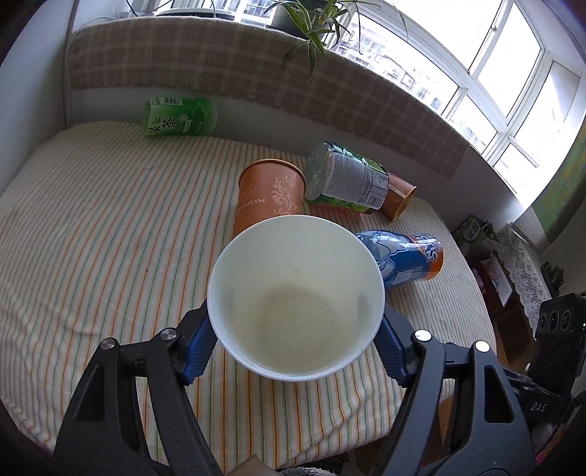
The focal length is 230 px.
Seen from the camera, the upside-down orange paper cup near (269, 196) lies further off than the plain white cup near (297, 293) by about 53 mm.
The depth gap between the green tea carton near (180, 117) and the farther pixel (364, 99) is 73 mm.
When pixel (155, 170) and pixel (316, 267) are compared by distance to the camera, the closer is pixel (316, 267).
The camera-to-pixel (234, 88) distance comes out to 309 mm.
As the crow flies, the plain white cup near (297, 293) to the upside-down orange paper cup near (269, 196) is 89 mm.
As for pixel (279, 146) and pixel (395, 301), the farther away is pixel (279, 146).
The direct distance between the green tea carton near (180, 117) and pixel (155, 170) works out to 97 mm.
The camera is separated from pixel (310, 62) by 240 mm.
